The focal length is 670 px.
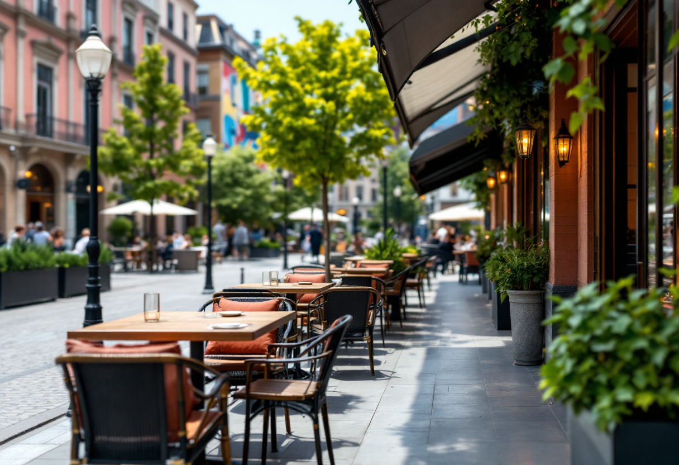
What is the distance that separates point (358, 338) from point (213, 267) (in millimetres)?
21117

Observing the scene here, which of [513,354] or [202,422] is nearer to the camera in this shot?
[202,422]

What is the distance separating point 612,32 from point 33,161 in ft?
89.2

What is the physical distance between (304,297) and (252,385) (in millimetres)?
4496

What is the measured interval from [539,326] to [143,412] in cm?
517

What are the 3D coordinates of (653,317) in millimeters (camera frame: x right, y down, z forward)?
(1306, 354, 2805)

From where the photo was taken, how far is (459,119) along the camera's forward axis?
218 feet

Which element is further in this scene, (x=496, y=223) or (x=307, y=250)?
(x=307, y=250)

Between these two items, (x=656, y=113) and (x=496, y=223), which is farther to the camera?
(x=496, y=223)

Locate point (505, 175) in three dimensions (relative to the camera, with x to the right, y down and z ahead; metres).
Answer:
(3.43, -1.19, 13.98)

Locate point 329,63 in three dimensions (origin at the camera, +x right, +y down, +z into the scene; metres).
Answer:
(-0.23, -3.83, 15.33)

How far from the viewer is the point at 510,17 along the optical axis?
284 inches

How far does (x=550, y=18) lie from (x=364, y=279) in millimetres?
4155

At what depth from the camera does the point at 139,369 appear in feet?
10.4

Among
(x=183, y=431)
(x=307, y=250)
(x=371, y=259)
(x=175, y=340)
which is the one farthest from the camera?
(x=307, y=250)

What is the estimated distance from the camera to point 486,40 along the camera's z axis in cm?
854

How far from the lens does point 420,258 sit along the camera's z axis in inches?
602

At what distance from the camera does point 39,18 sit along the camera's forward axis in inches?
1101

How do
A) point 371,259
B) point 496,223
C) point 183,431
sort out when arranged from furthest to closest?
point 496,223, point 371,259, point 183,431

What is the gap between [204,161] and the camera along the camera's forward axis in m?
29.2

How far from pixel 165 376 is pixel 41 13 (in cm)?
2957

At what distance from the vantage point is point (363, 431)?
5.12 m

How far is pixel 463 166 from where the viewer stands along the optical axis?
17.6 meters
